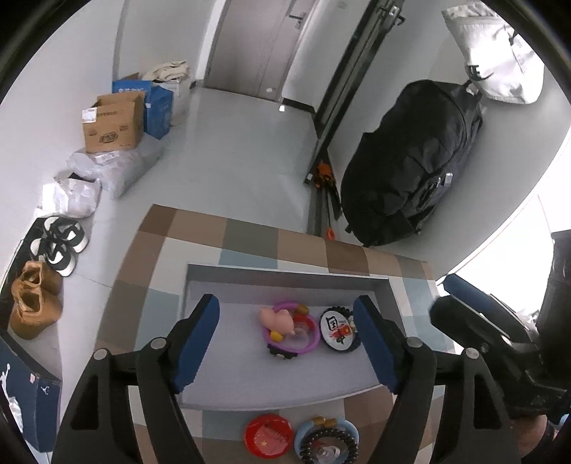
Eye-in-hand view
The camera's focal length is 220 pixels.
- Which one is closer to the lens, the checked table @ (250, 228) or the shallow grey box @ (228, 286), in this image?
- the shallow grey box
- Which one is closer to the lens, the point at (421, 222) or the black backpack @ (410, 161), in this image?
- the black backpack @ (410, 161)
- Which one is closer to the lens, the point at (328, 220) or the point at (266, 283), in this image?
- the point at (266, 283)
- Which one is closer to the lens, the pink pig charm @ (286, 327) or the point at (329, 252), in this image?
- the pink pig charm @ (286, 327)
